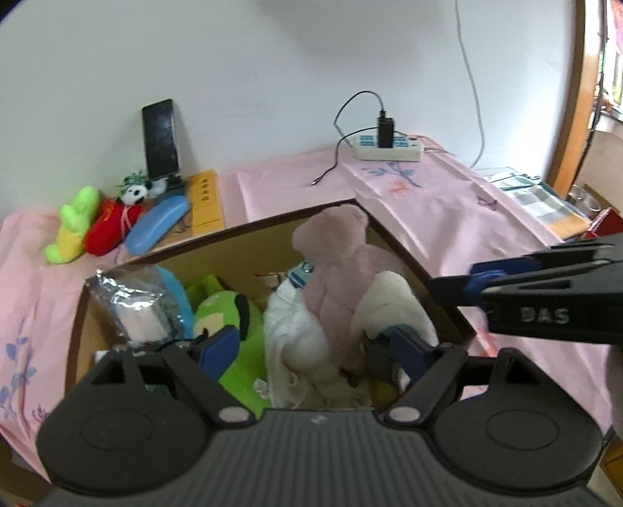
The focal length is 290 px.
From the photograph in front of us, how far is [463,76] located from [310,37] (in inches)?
19.36

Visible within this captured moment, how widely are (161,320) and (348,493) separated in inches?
10.44

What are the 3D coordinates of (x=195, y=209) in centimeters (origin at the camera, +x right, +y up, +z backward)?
(-23.7, 9.3, -50.6)

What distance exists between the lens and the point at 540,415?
0.155 feet

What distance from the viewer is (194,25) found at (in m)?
0.397

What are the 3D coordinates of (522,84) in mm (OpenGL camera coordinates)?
(764, 662, -743)

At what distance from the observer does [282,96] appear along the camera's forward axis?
0.576 meters

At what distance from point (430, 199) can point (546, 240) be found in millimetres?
245

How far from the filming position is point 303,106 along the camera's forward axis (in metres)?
0.608

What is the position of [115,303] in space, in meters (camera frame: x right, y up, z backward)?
(-0.208, -0.045, -0.237)

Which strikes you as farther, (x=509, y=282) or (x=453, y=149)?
(x=453, y=149)

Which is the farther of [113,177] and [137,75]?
[113,177]

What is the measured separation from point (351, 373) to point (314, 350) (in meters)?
0.037

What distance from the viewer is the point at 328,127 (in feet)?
2.175

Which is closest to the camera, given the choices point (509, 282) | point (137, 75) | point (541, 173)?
point (509, 282)

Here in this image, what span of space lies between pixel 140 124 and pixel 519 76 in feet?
3.968

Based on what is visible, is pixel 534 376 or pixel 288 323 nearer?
pixel 534 376

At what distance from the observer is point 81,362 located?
18.1cm

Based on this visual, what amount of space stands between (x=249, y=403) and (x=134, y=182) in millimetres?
508

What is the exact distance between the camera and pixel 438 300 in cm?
16.9

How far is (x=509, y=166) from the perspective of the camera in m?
0.990

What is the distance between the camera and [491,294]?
0.353 ft

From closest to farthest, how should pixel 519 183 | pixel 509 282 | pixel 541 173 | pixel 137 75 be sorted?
pixel 509 282
pixel 137 75
pixel 519 183
pixel 541 173
